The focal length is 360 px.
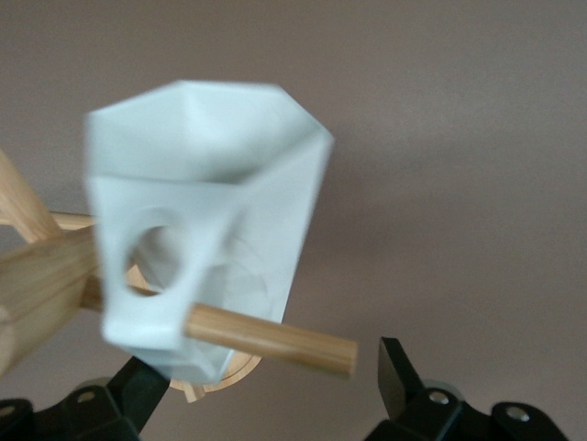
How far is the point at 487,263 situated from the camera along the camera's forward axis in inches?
16.46

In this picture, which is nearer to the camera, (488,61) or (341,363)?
(341,363)

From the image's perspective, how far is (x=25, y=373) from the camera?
34.4 cm

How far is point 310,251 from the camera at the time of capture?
0.38 meters

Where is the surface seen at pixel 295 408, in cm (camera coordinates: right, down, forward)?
(-0.1, 20.6, 39.7)

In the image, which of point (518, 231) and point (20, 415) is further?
point (518, 231)

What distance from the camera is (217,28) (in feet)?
1.11

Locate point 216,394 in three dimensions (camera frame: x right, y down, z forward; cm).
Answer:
(-8.5, 18.2, 37.9)

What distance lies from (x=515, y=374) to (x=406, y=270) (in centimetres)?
20.7

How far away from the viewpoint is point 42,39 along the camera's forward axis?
314mm

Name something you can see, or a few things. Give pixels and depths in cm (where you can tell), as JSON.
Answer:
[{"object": "thin peg", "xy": [275, 336], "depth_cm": 9.3}, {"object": "cup", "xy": [215, 184]}]

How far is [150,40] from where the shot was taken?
329mm

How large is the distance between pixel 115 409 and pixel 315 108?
32.2cm

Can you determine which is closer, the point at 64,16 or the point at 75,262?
the point at 75,262

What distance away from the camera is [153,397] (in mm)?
135

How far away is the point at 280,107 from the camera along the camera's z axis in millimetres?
191

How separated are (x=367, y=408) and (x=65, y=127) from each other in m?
0.43

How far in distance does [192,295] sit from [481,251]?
40.2cm
